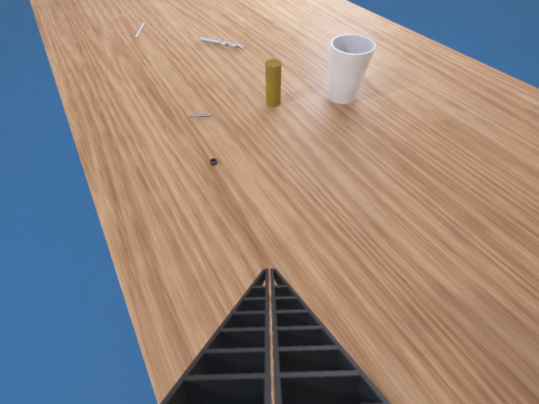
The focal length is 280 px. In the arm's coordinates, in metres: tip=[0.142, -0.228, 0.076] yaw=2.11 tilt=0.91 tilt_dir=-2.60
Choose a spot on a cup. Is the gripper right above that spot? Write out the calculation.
Cup: pixel (348, 66)
Where the gripper would land if it went straight down: (271, 328)
Gap right in the image ~ 0.126 m
Gap up in the image ~ 0.349 m
Image right, in the arm's axes = (cos(yaw), sin(yaw)) = (cos(2.11), sin(2.11)) = (-0.513, 0.858)
Image up, in the arm's axes = (-sin(yaw), cos(yaw)) = (-0.858, -0.513)
Move = gap right * image right + gap up * image up = 0.126 * (-0.513, 0.858) + 0.349 * (-0.858, -0.513) = (-0.364, -0.071) m
Target = tip + move = (0.142, -0.228) + (-0.364, -0.071) = (-0.222, -0.299) m
Distance to move = sqrt((-0.364)**2 + (-0.071)**2) = 0.371 m
Lined up (within 0.02 m)? 0.371 >= 0.02, so no
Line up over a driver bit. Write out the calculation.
Driver bit: pixel (200, 114)
Where the gripper would land if it went straight down: (271, 328)
Gap right in the image ~ -0.107 m
Gap up in the image ~ 0.331 m
Image right, in the arm's axes = (cos(yaw), sin(yaw)) = (cos(2.11), sin(2.11)) = (-0.513, 0.858)
Image up, in the arm's axes = (-sin(yaw), cos(yaw)) = (-0.858, -0.513)
Move = gap right * image right + gap up * image up = -0.107 * (-0.513, 0.858) + 0.331 * (-0.858, -0.513) = (-0.229, -0.262) m
Target = tip + move = (0.142, -0.228) + (-0.229, -0.262) = (-0.087, -0.490) m
Distance to move = sqrt((-0.229)**2 + (-0.262)**2) = 0.348 m
Lined up before the move (within 0.02 m)? 0.348 >= 0.02, so no
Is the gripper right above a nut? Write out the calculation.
Nut: pixel (213, 160)
Where the gripper would land if it went straight down: (271, 328)
Gap right in the image ~ -0.076 m
Gap up in the image ~ 0.226 m
Image right, in the arm's axes = (cos(yaw), sin(yaw)) = (cos(2.11), sin(2.11)) = (-0.513, 0.858)
Image up, in the arm's axes = (-sin(yaw), cos(yaw)) = (-0.858, -0.513)
Move = gap right * image right + gap up * image up = -0.076 * (-0.513, 0.858) + 0.226 * (-0.858, -0.513) = (-0.155, -0.181) m
Target = tip + move = (0.142, -0.228) + (-0.155, -0.181) = (-0.013, -0.409) m
Distance to move = sqrt((-0.155)**2 + (-0.181)**2) = 0.238 m
Lined up (within 0.02 m)? 0.238 >= 0.02, so no
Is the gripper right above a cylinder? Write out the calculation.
Cylinder: pixel (273, 82)
Where the gripper would land if it went straight down: (271, 328)
Gap right in the image ~ 0.014 m
Gap up in the image ~ 0.353 m
Image right, in the arm's axes = (cos(yaw), sin(yaw)) = (cos(2.11), sin(2.11)) = (-0.513, 0.858)
Image up, in the arm's axes = (-sin(yaw), cos(yaw)) = (-0.858, -0.513)
Move = gap right * image right + gap up * image up = 0.014 * (-0.513, 0.858) + 0.353 * (-0.858, -0.513) = (-0.310, -0.169) m
Target = tip + move = (0.142, -0.228) + (-0.310, -0.169) = (-0.168, -0.397) m
Distance to move = sqrt((-0.310)**2 + (-0.169)**2) = 0.353 m
Lined up (within 0.02 m)? 0.353 >= 0.02, so no
